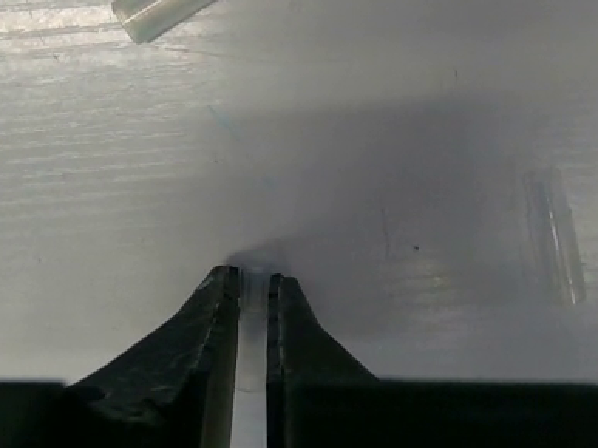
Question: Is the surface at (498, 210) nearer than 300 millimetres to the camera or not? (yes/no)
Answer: yes

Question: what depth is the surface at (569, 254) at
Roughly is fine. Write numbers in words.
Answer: one hundred fifty-three millimetres

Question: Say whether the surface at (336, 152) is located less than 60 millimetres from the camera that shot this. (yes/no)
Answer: no

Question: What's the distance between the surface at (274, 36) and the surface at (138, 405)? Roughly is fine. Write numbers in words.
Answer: ninety millimetres

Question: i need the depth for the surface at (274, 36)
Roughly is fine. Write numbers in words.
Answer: one hundred thirty-three millimetres

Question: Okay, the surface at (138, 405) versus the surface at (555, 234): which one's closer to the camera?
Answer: the surface at (138, 405)

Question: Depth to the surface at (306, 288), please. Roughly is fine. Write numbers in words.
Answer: one hundred fifty-three millimetres

